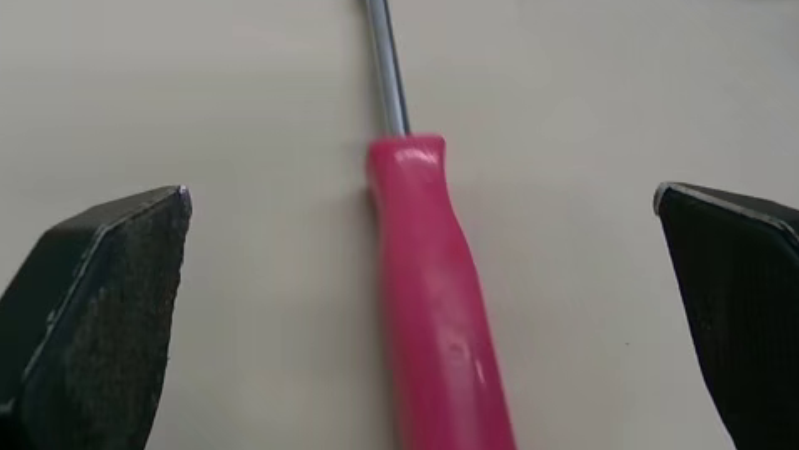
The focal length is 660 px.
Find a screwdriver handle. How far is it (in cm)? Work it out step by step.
Location: (443, 372)
Endpoints: (389, 369), (494, 345)
Span in the image = sqrt((494 - 389)**2 + (369 - 345)**2) = 108 px
True span ~ 2.1 cm
Depth = focal length * true span / span in the image = 660 * 2.1 / 108 = 12.8 cm
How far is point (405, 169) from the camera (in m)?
0.151
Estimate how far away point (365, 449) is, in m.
0.132
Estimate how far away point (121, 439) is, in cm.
7.1
